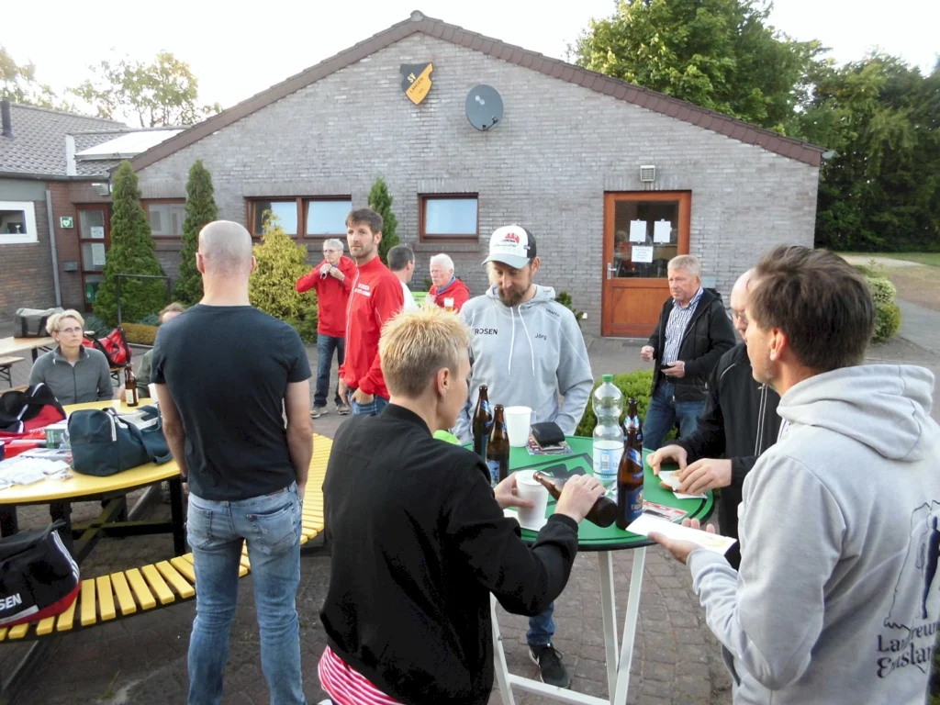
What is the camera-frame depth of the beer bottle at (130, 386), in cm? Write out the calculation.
Edges: (129, 366), (129, 405)
Physical span parallel to the image plane ~ 22.6 cm
Span in pixels = 405 - 366 = 39 px
Focal length ~ 710 px
Distance from the camera = focal length * physical span / span in pixels = 710 * 22.6 / 39 = 411.4 cm
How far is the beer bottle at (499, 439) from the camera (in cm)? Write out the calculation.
Edges: (499, 404), (497, 484)
Physical span parallel to the image plane ~ 23.6 cm
Span in pixels = sqrt((499 - 497)**2 + (484 - 404)**2) = 80 px
Distance from the camera = focal length * physical span / span in pixels = 710 * 23.6 / 80 = 209.4 cm
